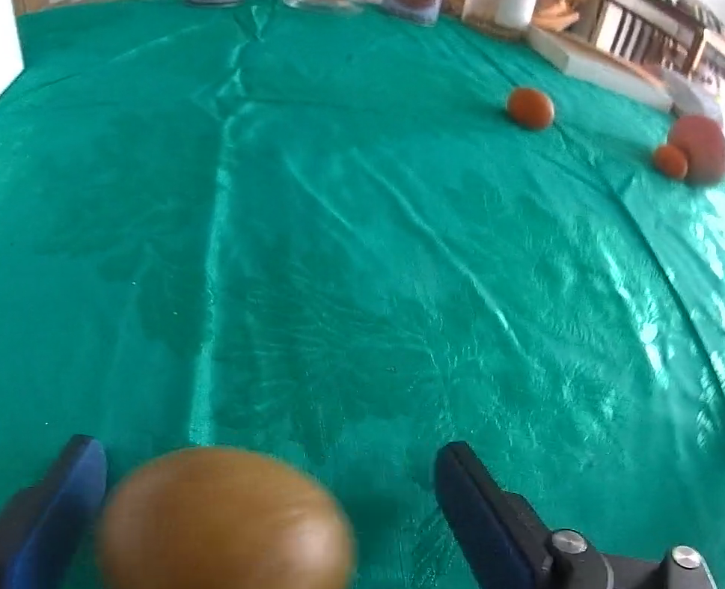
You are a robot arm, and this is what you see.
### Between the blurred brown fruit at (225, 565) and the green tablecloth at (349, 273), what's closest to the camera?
the blurred brown fruit

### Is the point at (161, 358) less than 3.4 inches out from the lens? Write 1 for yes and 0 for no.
0

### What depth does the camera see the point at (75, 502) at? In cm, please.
7.8 centimetres

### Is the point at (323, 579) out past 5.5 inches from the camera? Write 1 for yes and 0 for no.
0

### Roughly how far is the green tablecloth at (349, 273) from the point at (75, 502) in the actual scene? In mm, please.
117 millimetres

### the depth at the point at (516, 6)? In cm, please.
44.8 centimetres

